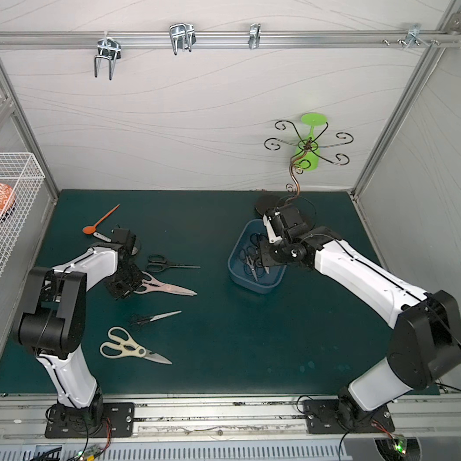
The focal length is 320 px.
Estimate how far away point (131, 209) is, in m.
1.173
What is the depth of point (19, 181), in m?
0.708
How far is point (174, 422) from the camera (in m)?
0.765
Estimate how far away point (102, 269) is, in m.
0.651
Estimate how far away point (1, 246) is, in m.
0.646
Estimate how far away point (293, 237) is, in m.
0.677
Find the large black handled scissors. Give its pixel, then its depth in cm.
(157, 263), 103.0 cm
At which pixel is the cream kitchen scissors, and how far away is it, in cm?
(123, 344), 86.1 cm
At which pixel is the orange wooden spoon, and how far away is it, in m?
(92, 229), 1.117 m
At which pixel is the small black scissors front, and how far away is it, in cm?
(137, 322), 90.5 cm
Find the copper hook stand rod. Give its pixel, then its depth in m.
(303, 158), 0.953 m
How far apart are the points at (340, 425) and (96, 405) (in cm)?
55.4
